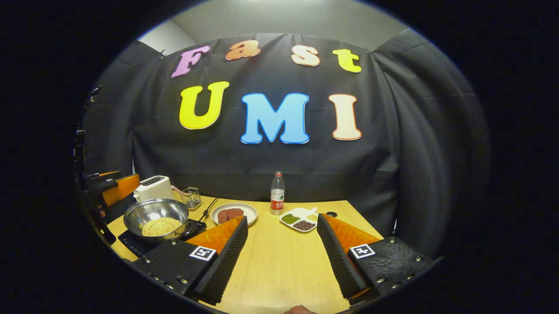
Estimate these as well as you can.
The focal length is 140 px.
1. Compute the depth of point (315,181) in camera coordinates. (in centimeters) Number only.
69.2
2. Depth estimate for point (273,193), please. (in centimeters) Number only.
58.5
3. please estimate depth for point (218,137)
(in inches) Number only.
26.7
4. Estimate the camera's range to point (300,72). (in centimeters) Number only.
64.1
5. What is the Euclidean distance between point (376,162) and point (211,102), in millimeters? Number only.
988
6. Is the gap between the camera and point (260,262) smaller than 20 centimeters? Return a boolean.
false
